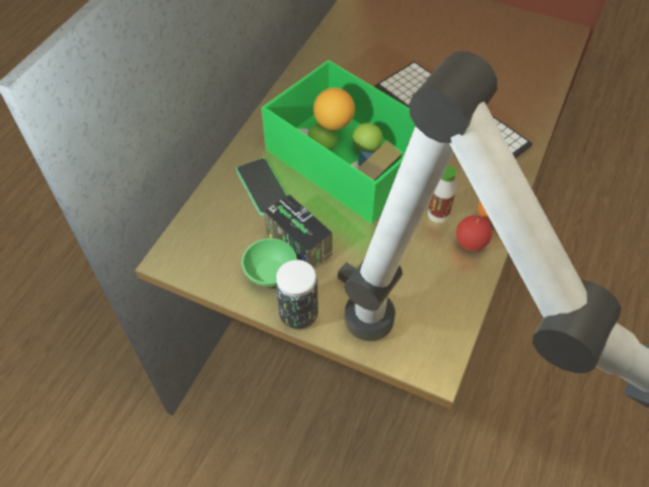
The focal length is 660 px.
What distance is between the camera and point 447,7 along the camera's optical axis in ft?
5.669

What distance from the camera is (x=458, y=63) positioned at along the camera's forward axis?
2.276 ft

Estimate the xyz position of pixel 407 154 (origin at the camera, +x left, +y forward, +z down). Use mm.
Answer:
(-99, 795, -106)

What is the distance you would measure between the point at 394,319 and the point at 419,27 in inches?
33.24

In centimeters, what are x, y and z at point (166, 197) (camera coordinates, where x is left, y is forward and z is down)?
(34.6, 145.4, -10.1)

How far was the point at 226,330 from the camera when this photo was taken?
6.894 feet

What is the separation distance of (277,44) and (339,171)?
1.935 feet

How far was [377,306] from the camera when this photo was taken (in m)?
1.059

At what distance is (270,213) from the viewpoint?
1242mm

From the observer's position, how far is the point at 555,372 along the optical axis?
2.016 metres

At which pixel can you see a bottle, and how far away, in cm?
(443, 197), 125.5 cm

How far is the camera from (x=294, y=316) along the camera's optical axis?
113.7 cm

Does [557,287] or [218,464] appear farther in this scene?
[218,464]

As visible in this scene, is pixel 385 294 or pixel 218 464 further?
pixel 218 464

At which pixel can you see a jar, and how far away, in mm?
(297, 294), 1084 mm

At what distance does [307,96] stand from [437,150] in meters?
0.733

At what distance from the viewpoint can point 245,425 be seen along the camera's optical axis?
1.921 metres

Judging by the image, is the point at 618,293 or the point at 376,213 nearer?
the point at 376,213

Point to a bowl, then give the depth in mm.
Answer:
(266,260), 1262 mm

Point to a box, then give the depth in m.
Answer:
(299, 230), 1.218 m

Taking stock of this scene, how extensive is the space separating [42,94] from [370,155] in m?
0.622
